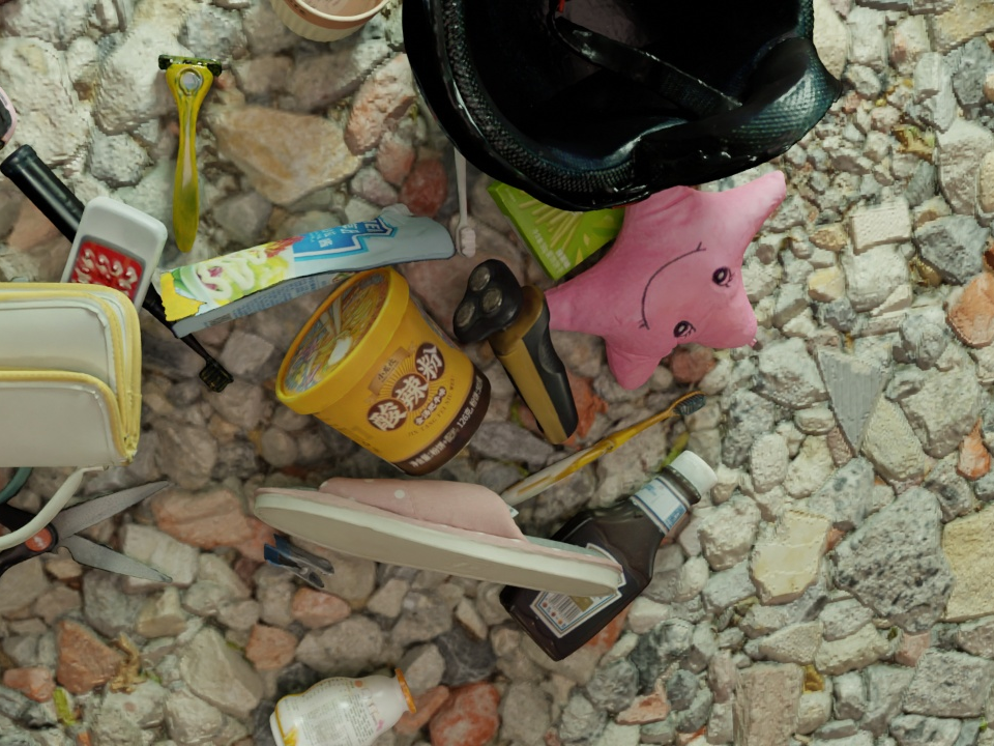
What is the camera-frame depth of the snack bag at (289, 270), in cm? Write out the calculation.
Edges: (163, 306), (443, 225)
Real size across the view ≈ 19.7 cm
Apparent size = √((443 - 163)² + (306 - 225)²) = 291 px
Focal length ≈ 950 px
Depth = focal length × real size / apparent size = 950 × 19.7 / 291 = 64.3 cm
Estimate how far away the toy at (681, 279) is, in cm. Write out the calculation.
Edges: (545, 293), (782, 202)
Real size across the view ≈ 18.8 cm
Apparent size = √((782 - 545)² + (293 - 202)²) = 254 px
Depth = focal length × real size / apparent size = 950 × 18.8 / 254 = 70.3 cm
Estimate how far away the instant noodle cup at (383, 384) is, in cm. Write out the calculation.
Edges: (310, 316), (470, 440)
Real size across the view ≈ 14.2 cm
Apparent size = √((470 - 310)² + (440 - 316)²) = 202 px
Depth = focal length × real size / apparent size = 950 × 14.2 / 202 = 66.8 cm
